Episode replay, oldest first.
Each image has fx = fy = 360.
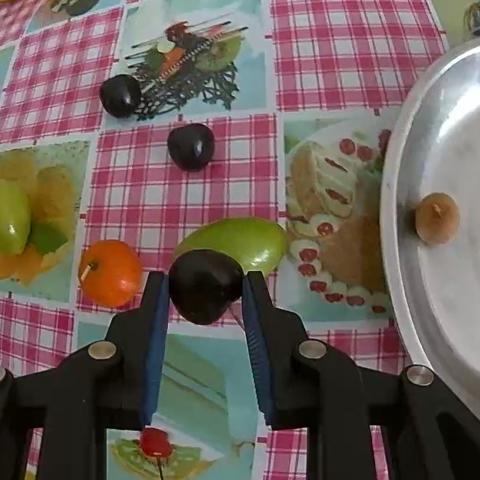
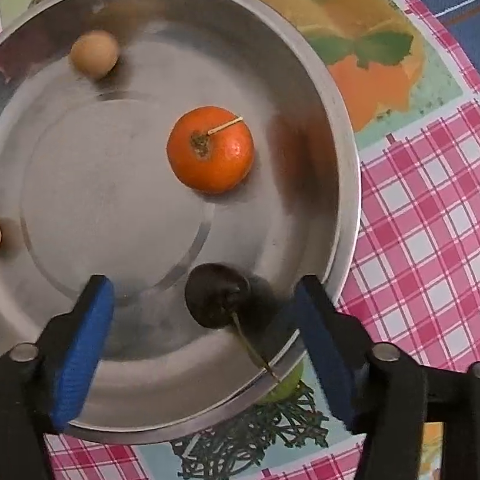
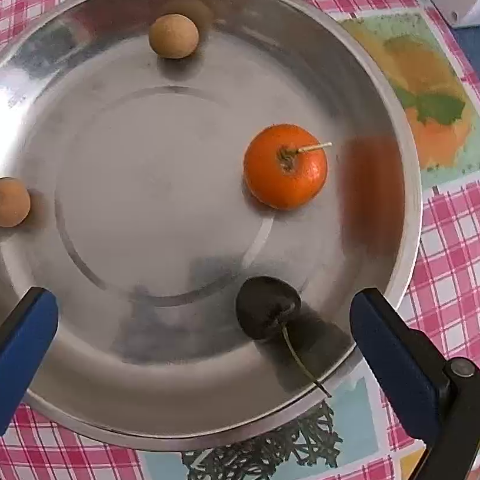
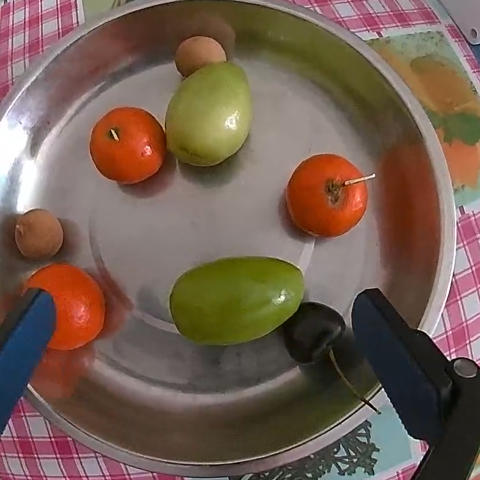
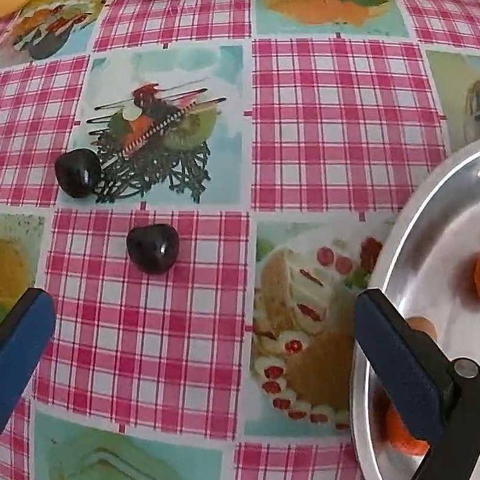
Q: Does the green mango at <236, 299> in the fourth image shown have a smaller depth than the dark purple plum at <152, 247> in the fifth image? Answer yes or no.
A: yes
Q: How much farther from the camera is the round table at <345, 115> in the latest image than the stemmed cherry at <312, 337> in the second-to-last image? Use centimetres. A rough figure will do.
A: 7cm
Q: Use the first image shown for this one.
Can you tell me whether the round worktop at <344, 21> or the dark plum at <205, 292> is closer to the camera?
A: the dark plum
